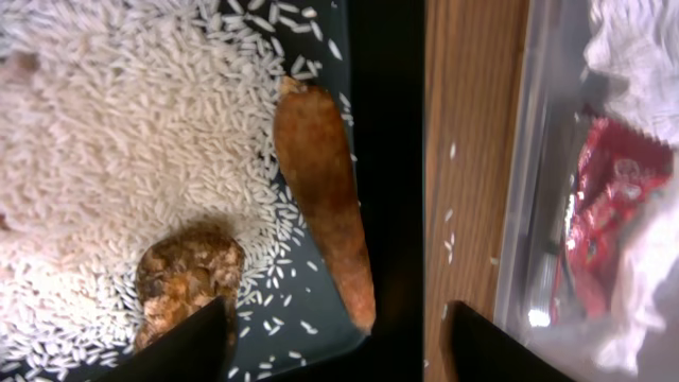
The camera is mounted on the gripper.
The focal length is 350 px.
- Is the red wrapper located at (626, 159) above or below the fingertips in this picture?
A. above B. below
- A.
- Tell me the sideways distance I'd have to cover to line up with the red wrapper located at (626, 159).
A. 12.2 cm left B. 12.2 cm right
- B.
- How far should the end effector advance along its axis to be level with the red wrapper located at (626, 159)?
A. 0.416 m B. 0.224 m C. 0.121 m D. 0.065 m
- D.
